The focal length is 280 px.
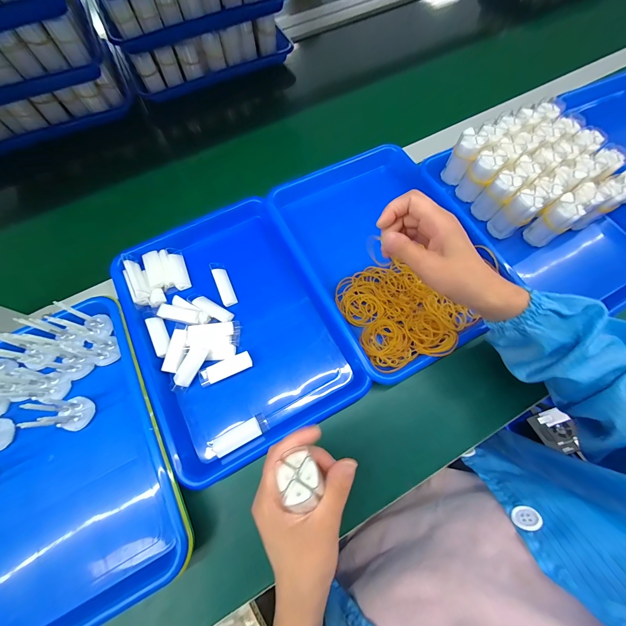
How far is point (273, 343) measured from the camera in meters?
0.376

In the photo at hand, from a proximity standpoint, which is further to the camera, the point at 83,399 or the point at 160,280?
the point at 160,280

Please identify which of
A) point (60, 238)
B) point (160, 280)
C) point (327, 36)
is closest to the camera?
point (160, 280)

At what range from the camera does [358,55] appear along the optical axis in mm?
1345

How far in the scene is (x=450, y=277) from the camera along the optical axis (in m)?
0.254

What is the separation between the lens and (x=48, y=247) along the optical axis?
61.3 cm

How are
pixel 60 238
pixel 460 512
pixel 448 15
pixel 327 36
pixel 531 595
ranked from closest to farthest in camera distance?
pixel 531 595 → pixel 460 512 → pixel 60 238 → pixel 448 15 → pixel 327 36

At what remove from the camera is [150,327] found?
1.202 feet

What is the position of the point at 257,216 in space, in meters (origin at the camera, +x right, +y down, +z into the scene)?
(-0.089, -0.156, 0.443)

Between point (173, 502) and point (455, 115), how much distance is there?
137.3 cm

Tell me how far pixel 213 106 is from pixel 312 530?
0.788 m

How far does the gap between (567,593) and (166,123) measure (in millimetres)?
910

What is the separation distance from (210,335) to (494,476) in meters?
0.356

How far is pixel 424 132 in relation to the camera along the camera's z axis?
1.109 metres

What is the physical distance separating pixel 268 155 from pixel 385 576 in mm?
956

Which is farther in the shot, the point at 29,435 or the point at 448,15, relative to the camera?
the point at 448,15

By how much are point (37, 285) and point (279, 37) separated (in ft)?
2.448

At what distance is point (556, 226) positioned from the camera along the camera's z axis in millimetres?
375

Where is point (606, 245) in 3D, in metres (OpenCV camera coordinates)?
(0.468, -0.107, 0.439)

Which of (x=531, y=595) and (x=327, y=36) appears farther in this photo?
(x=327, y=36)

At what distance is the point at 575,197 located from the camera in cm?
36.4

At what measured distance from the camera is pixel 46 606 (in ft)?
0.892

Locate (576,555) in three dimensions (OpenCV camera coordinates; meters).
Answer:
(0.175, 0.161, 0.183)
